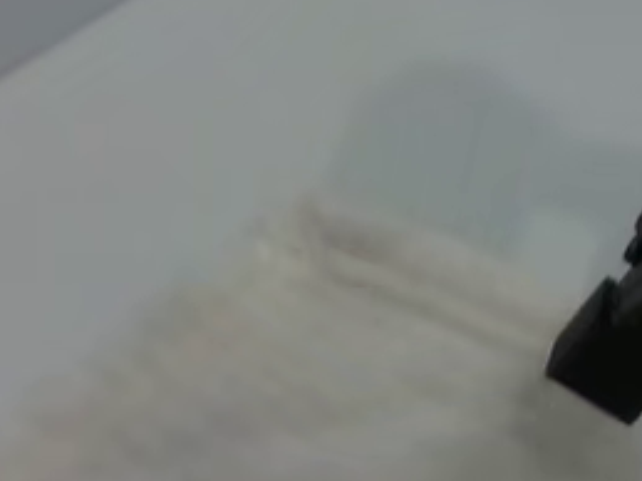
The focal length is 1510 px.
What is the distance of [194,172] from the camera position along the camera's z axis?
1.619 ft

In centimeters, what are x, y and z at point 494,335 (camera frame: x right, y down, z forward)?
(4.7, 2.6, 41.9)

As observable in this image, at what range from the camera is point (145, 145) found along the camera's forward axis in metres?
0.508

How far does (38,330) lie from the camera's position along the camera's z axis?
0.438 metres

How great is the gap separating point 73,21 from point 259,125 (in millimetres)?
91

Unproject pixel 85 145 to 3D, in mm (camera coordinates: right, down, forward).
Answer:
(-80, -33, 510)

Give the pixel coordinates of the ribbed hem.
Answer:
(462, 301)

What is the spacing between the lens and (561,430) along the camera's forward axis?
0.392 meters

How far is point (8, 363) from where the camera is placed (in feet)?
1.406

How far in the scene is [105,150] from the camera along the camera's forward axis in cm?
50.7

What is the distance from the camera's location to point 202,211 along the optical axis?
18.77 inches

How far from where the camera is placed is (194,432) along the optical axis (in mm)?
402
